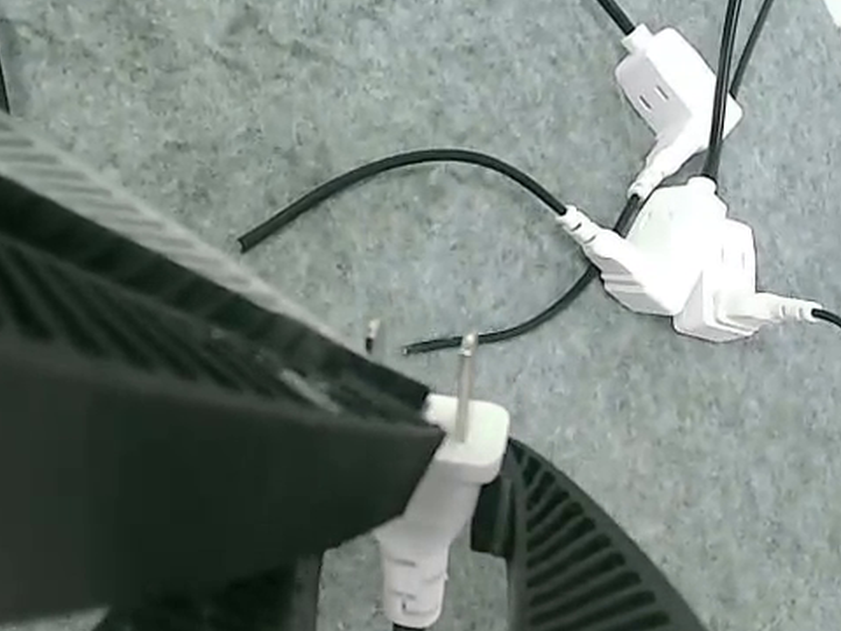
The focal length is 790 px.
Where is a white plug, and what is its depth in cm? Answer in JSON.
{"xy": [666, 81], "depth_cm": 32.7}
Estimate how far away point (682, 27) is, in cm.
37.3
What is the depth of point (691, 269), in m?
0.31
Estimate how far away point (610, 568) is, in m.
0.10
